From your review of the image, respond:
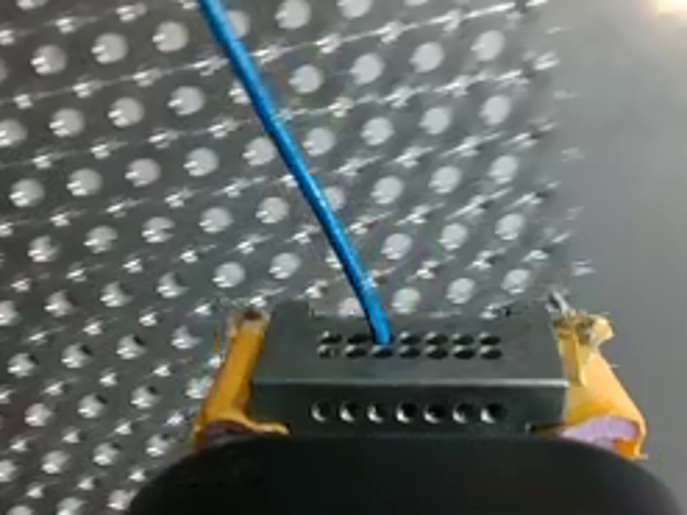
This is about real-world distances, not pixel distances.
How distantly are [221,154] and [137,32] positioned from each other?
0.046m

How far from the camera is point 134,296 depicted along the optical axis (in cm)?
30.7

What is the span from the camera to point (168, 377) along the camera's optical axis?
1.034 feet

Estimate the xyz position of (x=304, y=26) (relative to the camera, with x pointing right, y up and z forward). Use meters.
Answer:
(-0.012, 0.075, 0.282)

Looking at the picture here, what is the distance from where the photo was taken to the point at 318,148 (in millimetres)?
289

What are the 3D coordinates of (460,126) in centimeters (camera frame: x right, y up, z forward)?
(4.0, 4.5, 28.7)

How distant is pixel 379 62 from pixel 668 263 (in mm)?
132

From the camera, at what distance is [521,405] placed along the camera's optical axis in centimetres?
10.9

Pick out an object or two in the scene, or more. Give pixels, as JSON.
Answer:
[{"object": "thin blue cable", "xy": [285, 148]}]

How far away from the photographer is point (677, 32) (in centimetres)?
28.9

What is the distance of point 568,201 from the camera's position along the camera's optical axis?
297mm

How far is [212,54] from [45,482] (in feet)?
0.576

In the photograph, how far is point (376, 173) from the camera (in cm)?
29.1

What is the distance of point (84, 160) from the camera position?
0.295 meters

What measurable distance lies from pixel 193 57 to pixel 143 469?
0.510ft
